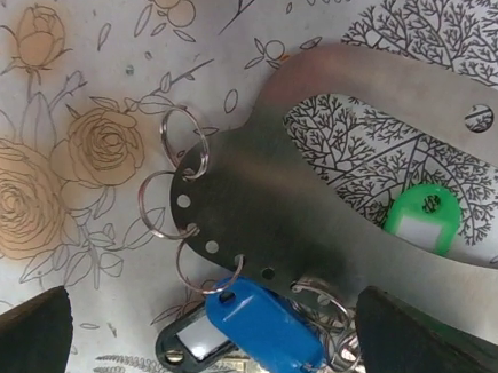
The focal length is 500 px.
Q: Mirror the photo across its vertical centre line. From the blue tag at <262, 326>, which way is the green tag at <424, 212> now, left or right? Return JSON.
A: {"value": "left"}
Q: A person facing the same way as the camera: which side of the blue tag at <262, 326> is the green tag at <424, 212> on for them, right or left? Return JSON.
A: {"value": "right"}
